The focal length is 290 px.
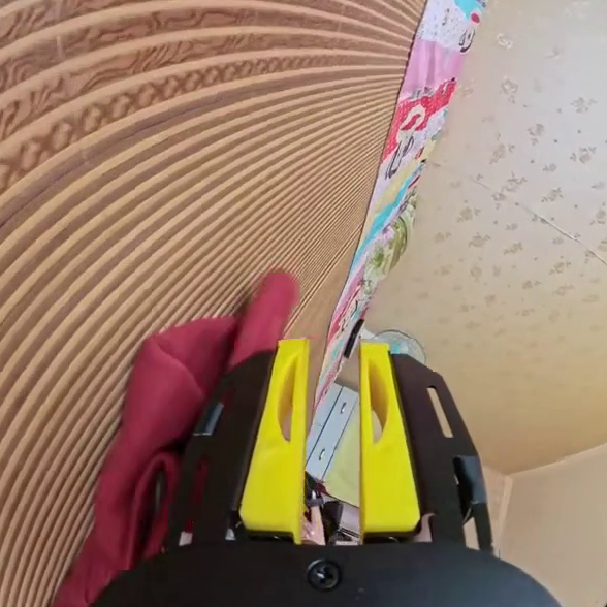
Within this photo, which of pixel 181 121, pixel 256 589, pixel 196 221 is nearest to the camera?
pixel 256 589

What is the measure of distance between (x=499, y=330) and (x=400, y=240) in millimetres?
833

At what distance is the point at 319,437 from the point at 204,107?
91.55 inches

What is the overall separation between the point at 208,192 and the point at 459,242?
1279mm

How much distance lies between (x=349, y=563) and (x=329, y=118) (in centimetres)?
25.5

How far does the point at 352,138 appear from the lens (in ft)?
0.874

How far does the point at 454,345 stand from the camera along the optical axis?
1.554 m

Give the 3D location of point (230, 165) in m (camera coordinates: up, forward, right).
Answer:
(0.069, 0.136, -0.037)

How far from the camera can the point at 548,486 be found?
161.8 cm

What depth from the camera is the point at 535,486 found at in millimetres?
1776

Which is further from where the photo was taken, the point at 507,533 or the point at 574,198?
the point at 507,533

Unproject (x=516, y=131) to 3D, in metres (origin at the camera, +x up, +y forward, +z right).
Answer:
(0.641, 0.752, 0.709)

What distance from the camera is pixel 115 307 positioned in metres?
0.104

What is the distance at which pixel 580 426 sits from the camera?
54.56 inches

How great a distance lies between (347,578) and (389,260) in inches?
42.32

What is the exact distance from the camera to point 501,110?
73.8cm

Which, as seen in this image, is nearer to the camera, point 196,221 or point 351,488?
point 196,221

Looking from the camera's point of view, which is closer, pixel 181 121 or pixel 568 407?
pixel 181 121

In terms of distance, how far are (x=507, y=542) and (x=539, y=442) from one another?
1.100m

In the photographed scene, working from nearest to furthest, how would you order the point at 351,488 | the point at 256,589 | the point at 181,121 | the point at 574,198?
the point at 256,589 → the point at 181,121 → the point at 574,198 → the point at 351,488

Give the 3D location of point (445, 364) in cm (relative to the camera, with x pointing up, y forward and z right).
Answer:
(-37.9, 169.2, 91.5)

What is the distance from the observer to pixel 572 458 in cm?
155.0

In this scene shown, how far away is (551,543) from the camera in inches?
47.02
